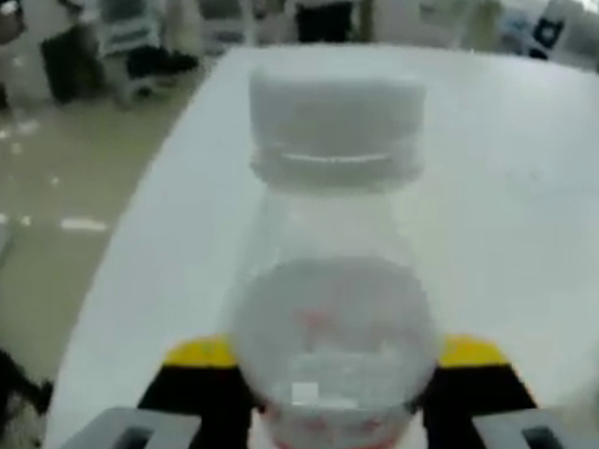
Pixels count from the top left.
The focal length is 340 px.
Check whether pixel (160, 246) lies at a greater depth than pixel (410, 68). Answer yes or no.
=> No
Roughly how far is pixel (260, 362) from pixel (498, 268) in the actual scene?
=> 24.9 centimeters
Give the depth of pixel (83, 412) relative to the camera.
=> 18.0 centimeters
